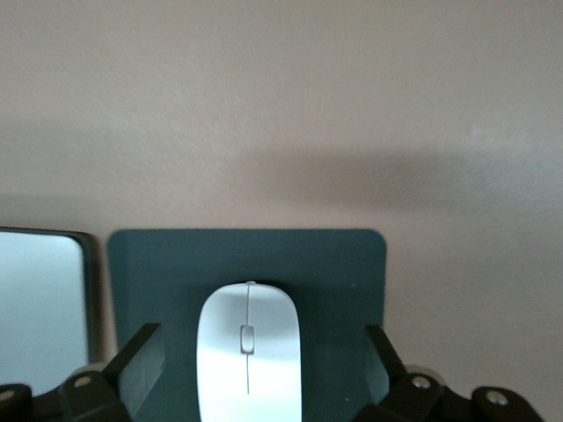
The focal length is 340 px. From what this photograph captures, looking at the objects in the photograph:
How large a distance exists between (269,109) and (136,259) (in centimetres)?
11.5

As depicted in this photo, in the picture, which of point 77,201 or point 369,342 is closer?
point 369,342

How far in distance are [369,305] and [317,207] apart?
6.5 centimetres

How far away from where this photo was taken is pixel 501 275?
19.1cm

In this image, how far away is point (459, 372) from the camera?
201 mm

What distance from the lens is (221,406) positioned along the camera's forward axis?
0.192m

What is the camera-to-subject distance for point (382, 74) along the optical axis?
0.177m

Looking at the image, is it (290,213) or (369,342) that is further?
(290,213)

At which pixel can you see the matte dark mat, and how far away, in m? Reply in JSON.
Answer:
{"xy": [317, 272], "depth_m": 0.195}

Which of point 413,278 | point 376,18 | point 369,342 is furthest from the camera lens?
point 413,278

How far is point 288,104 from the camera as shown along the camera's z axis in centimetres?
18.1

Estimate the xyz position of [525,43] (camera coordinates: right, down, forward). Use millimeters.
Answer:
(123, -87, 172)

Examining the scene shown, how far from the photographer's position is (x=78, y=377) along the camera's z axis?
10.5 cm

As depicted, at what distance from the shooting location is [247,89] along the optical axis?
0.181m

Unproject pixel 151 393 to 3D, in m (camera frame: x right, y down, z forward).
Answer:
(-0.083, 0.112, 0.212)

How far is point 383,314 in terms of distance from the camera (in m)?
0.197

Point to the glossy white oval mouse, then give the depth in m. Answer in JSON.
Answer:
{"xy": [247, 349], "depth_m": 0.184}

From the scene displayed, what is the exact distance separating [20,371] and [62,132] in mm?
145

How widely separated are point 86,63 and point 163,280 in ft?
0.413
